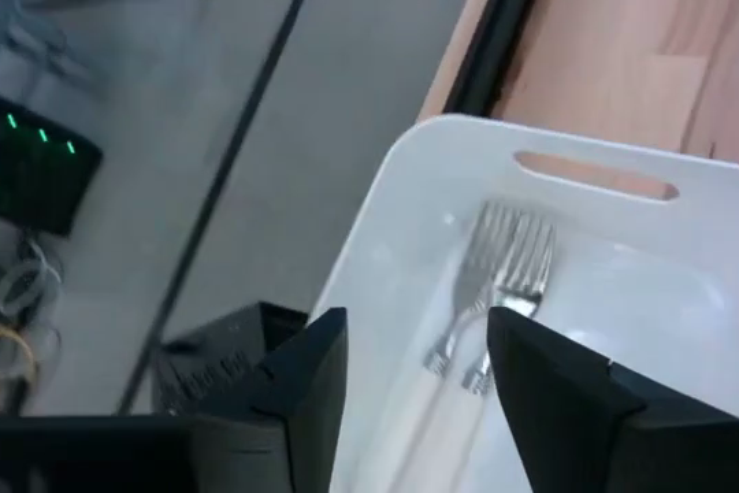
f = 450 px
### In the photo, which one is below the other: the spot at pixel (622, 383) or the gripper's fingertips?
the spot at pixel (622, 383)

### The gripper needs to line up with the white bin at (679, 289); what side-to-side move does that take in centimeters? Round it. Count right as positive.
+11

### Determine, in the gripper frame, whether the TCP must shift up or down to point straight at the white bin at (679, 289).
down

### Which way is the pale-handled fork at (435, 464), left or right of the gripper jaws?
right

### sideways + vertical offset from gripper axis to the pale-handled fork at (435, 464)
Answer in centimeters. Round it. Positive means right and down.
+2, +11

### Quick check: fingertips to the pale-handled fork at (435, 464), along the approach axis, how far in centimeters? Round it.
6

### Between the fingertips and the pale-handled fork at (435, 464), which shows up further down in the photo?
the pale-handled fork at (435, 464)

